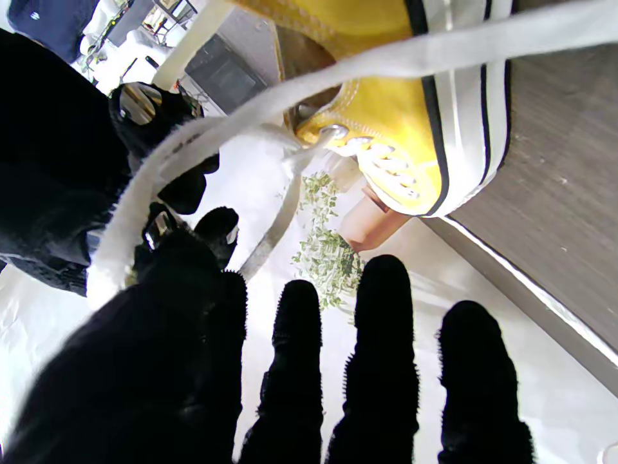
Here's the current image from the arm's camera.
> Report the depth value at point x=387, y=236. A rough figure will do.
533 millimeters
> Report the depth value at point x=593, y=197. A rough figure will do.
150 millimeters
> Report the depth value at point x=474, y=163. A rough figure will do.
153 millimeters
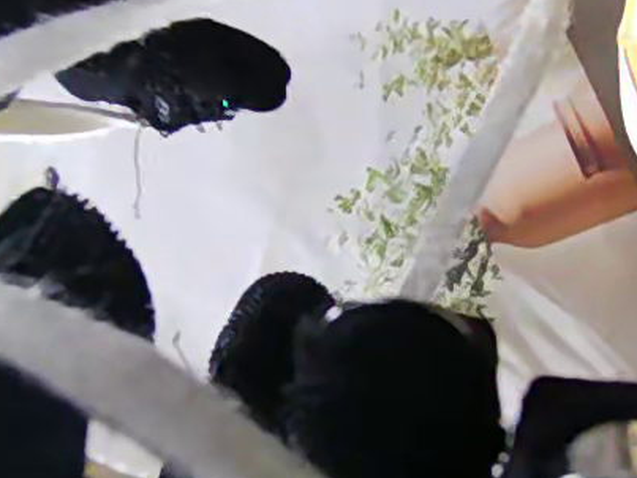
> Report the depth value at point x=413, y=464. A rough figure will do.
74 millimeters
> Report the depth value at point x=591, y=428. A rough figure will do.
70 millimeters
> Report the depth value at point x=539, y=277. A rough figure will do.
522 millimeters
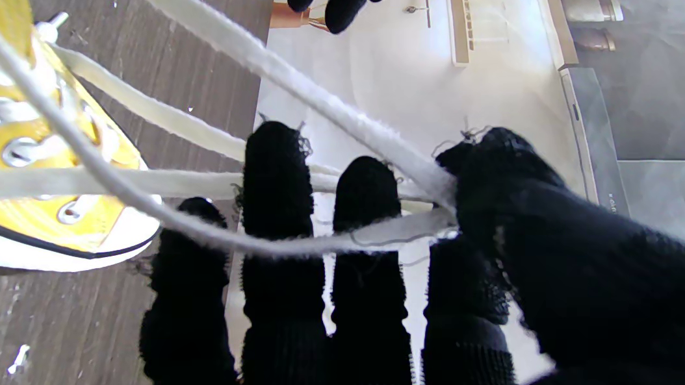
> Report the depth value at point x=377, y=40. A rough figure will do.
675 millimeters
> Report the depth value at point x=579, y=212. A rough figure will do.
57 millimeters
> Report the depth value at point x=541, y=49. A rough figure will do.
685 millimeters
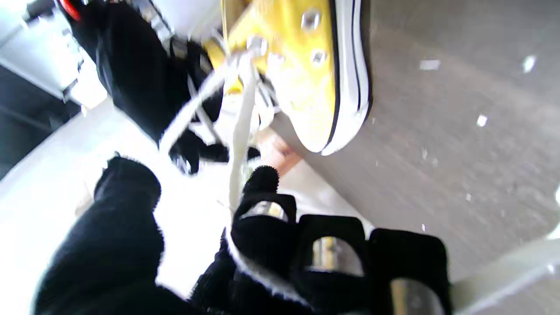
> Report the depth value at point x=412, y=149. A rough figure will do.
192 millimeters
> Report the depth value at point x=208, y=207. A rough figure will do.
619 millimeters
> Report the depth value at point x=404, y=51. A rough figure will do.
133 millimeters
